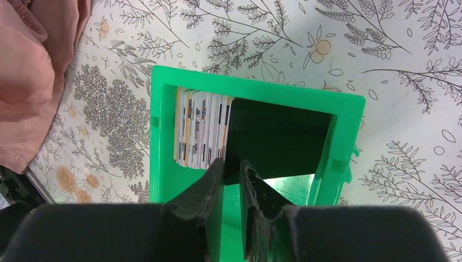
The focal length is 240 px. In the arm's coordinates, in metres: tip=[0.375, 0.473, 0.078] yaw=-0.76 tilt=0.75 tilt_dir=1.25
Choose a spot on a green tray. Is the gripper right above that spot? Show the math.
Green tray: at (303, 188)
Going straight down, the gripper lands at: (260, 139)
Gap right in the image ~ 0.039 m
Gap up in the image ~ -0.040 m
Image right, in the arm's axes = (cos(yaw), sin(yaw)) = (cos(-0.76), sin(-0.76)) = (0.725, -0.689)
Image up, in the arm's axes = (-sin(yaw), cos(yaw)) = (0.689, 0.725)
Move = gap right * image right + gap up * image up = 0.039 * (0.725, -0.689) + (-0.040) * (0.689, 0.725) = (0.001, -0.056) m
Target = tip + move = (0.375, 0.473) + (0.001, -0.056) = (0.376, 0.417) m
Length of the move = sqrt(0.001**2 + (-0.056)**2) = 0.056 m
Lined up (within 0.02 m)? 0.056 >= 0.02, so no
